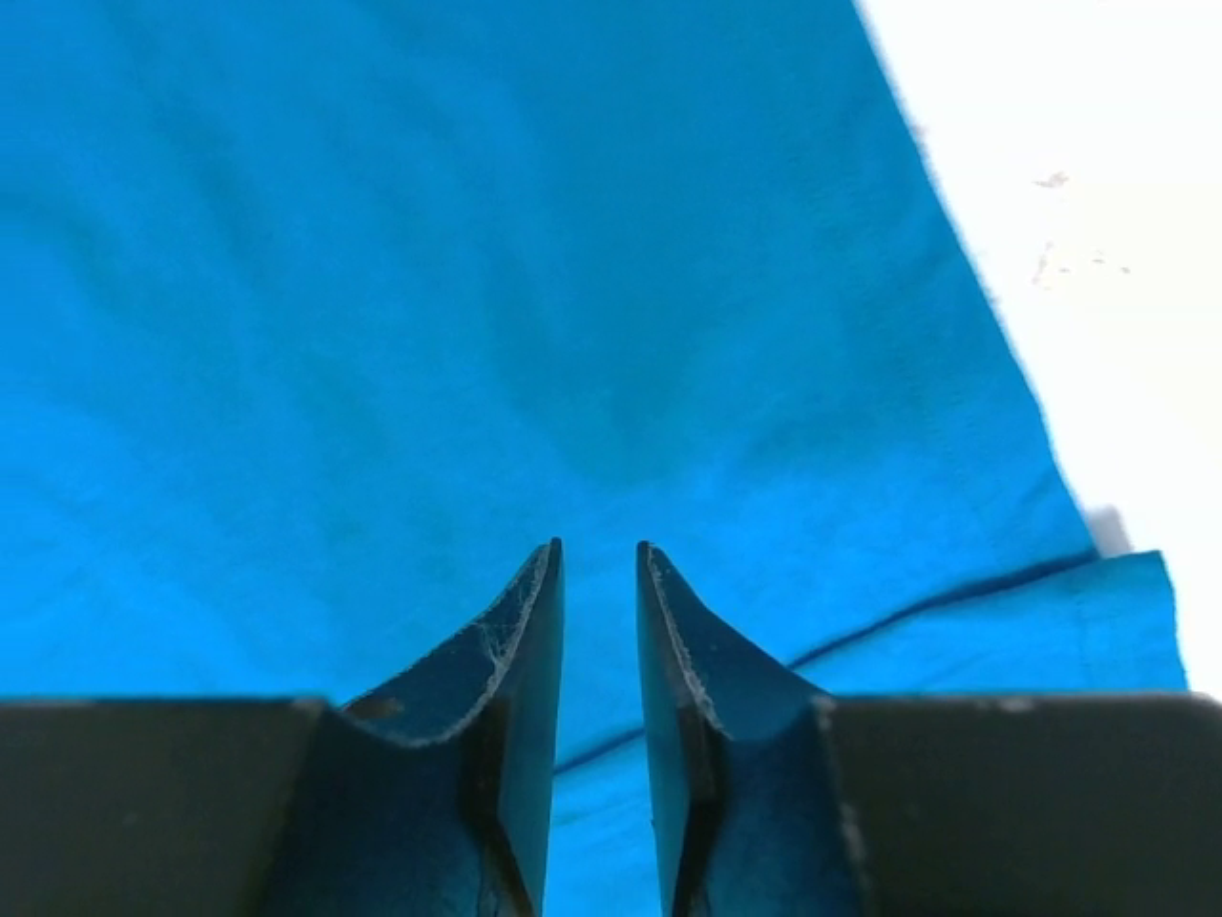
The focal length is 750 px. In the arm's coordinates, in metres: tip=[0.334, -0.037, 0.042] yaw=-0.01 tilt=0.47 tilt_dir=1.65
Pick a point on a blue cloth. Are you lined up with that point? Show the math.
Blue cloth: pixel (392, 295)
Spot straight below the gripper: (603, 503)
Error right in the image ≈ -0.043 m
Error up in the image ≈ 0.049 m
Image right, in the arm's axes = (cos(yaw), sin(yaw)) = (cos(-0.01), sin(-0.01)) = (1.000, -0.010)
Image up, in the arm's axes = (-sin(yaw), cos(yaw)) = (0.010, 1.000)
Move = error right × image right + error up × image up = -0.043 × (1.000, -0.010) + 0.049 × (0.010, 1.000) = (-0.043, 0.049) m
Target = tip + move = (0.334, -0.037) + (-0.043, 0.049) = (0.291, 0.012) m
Length of the move = √((-0.043)² + 0.049²) = 0.065 m
Lined up (within 0.02 m)? 0.065 ≥ 0.02, so no
